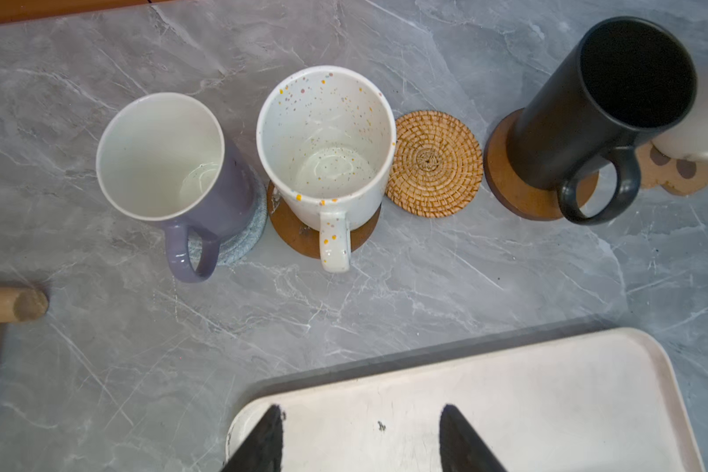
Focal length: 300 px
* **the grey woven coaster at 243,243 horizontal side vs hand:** left
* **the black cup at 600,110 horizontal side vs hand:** right
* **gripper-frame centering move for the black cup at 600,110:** 15.3 cm right / 7.9 cm up
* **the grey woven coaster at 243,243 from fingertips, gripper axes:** 11.3 cm left / 2.9 cm down / 19.1 cm forward
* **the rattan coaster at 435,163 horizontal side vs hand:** right
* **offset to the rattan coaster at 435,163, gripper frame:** 7.1 cm right / 3.0 cm up / 24.0 cm forward
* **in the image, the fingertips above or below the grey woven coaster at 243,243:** below
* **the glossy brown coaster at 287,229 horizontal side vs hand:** left
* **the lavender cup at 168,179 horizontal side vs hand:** left
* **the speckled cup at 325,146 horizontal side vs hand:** left
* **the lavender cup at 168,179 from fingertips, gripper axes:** 17.4 cm left / 2.5 cm up / 20.3 cm forward
